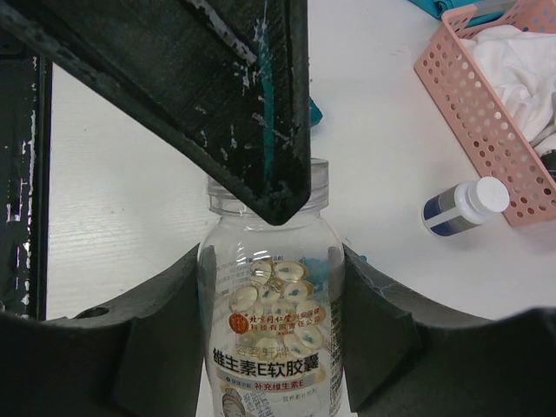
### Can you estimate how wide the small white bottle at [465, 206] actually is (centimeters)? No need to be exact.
5 cm

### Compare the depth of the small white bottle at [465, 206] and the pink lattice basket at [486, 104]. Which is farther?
the pink lattice basket

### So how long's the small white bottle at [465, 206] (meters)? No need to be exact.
0.09 m

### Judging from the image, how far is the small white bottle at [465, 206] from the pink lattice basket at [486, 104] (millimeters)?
148 mm

